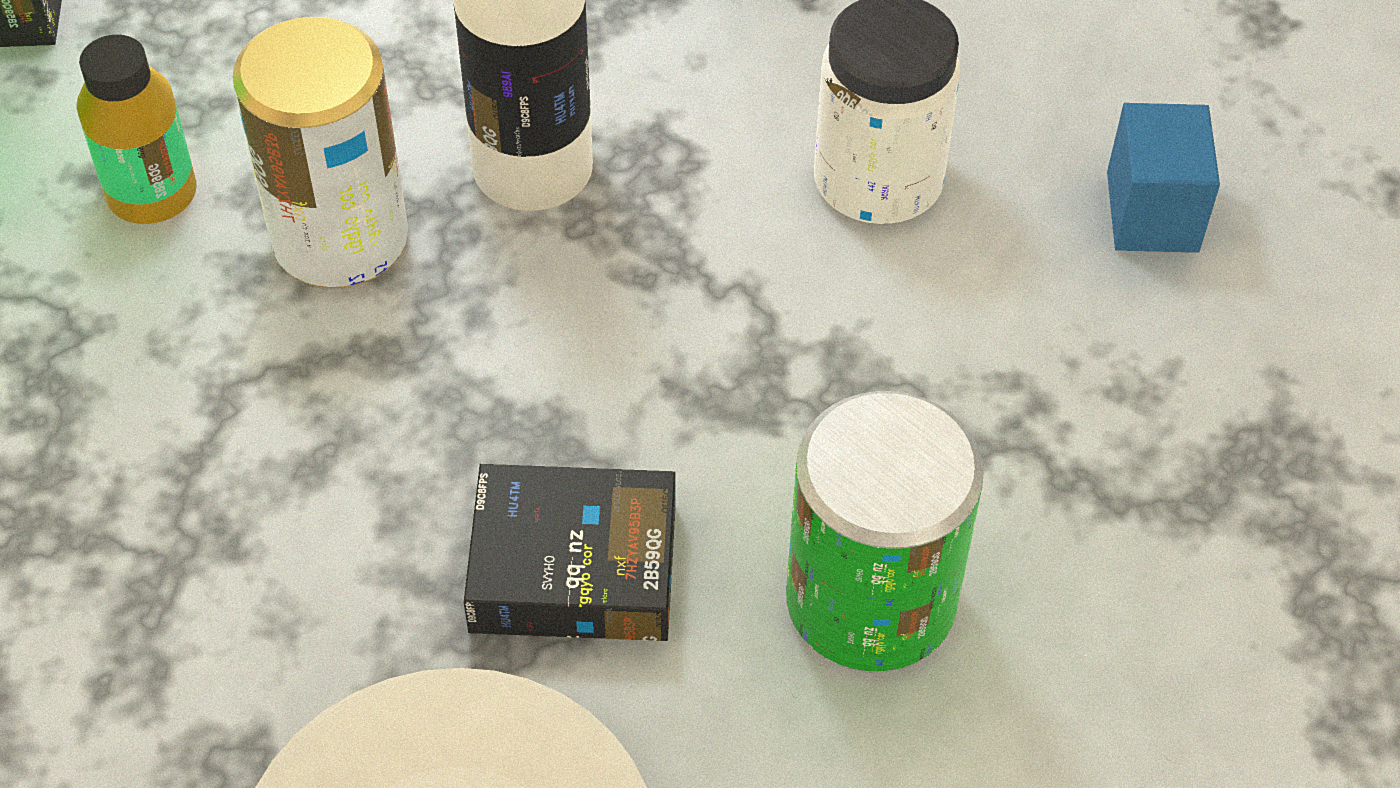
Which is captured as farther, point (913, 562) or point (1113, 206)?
point (1113, 206)

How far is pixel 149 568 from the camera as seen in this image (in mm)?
976

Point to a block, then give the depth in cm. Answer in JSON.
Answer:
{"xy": [1162, 177], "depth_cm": 104.2}

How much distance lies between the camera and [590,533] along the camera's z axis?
95.6cm

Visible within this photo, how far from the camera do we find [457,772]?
91.7 centimetres

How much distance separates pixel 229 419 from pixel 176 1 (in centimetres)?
27.3

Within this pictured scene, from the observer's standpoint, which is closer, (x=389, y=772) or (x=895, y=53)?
(x=389, y=772)

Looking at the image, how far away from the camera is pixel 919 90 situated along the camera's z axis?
1014mm

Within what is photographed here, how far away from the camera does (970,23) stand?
1171 millimetres

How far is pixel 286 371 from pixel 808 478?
0.947 feet

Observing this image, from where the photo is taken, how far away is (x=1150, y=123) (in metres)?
1.061

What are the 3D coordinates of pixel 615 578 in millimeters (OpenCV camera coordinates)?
(-36, 78, 943)

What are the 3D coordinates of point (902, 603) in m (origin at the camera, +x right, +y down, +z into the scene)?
(0.082, 0.084, 0.899)

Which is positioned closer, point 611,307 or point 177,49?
point 611,307

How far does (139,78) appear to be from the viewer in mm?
1025

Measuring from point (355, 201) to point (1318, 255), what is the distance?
0.462 meters

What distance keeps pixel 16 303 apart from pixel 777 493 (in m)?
0.374

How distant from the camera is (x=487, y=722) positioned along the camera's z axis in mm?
921
